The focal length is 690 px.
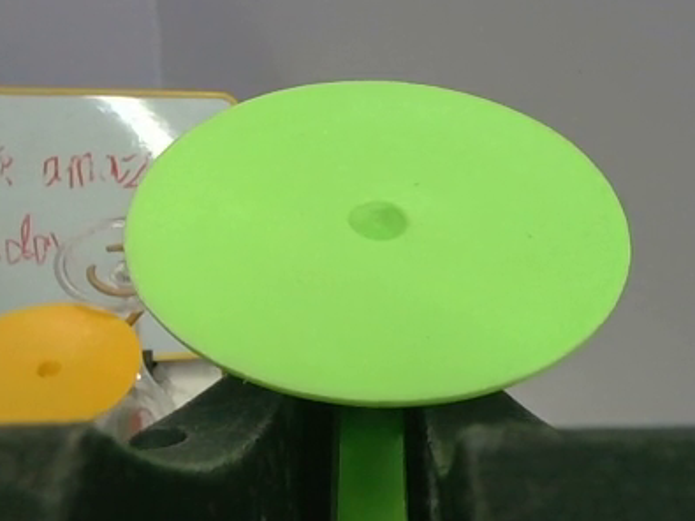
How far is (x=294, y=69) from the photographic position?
728mm

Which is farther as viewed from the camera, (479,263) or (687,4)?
(687,4)

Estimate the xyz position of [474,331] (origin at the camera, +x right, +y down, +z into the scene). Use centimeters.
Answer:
(1.6, 0.9, 8.5)

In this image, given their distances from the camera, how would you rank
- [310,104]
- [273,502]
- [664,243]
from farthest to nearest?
[664,243]
[310,104]
[273,502]

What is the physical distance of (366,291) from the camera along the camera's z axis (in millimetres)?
89

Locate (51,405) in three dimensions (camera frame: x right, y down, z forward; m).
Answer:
(-0.117, 0.057, 0.286)

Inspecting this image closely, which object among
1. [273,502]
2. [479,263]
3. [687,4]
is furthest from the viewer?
[687,4]

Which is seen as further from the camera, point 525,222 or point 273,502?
point 525,222

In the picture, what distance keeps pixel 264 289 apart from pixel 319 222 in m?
0.014

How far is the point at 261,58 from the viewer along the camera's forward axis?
0.764 metres

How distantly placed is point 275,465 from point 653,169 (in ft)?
1.527

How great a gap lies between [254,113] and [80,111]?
2.174 ft

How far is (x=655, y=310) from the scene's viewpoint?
0.516m

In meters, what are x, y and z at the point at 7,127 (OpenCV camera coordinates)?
(-0.337, -0.133, 0.699)

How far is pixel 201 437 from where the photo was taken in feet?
0.247

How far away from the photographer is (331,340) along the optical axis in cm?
8.4

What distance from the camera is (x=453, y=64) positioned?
0.566 metres

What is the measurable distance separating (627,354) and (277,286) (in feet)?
1.724

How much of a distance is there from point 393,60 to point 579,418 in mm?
365

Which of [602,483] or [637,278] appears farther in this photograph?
[637,278]

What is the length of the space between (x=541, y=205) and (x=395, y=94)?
35 mm

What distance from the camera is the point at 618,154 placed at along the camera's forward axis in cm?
48.6

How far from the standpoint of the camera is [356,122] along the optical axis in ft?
0.374
